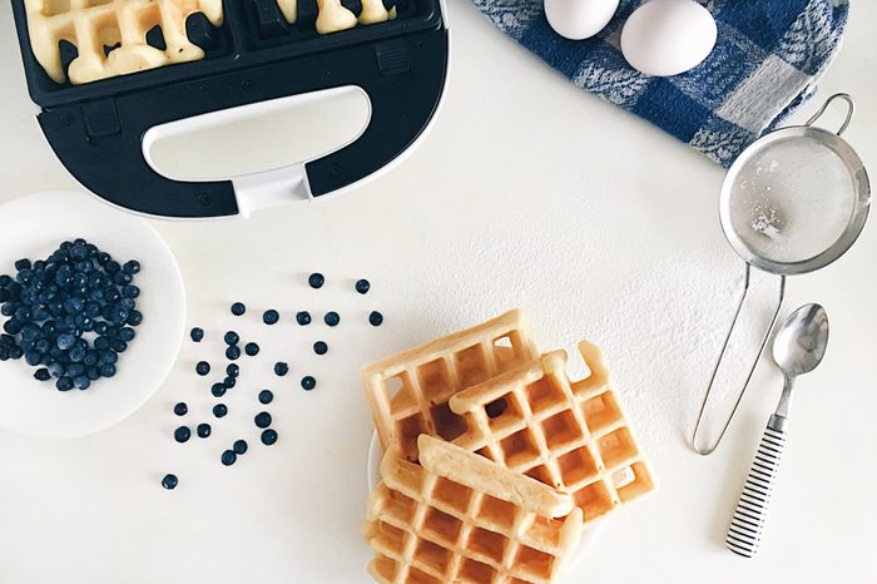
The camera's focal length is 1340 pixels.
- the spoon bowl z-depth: 81 cm.
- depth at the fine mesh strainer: 80 cm.
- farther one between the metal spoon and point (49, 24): The metal spoon.
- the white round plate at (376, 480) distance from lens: 77 cm.
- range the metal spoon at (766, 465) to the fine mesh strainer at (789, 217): 15 cm.
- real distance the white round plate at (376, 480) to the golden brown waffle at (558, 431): 11 cm.
